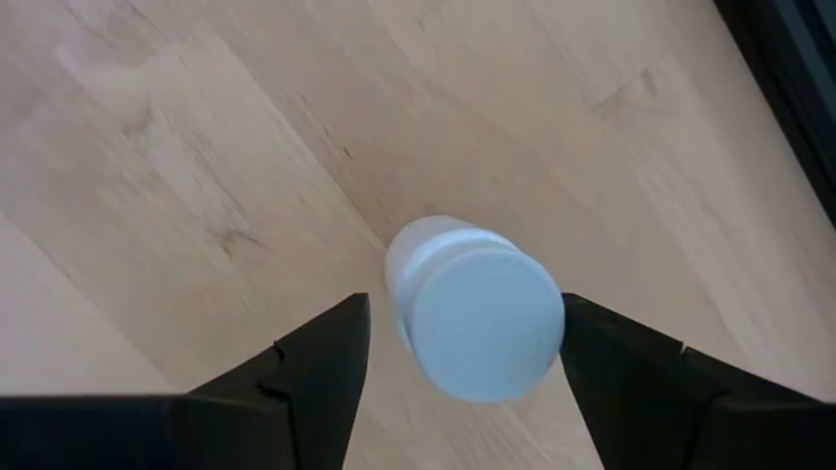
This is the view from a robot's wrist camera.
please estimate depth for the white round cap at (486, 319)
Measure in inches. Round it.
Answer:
4 inches.
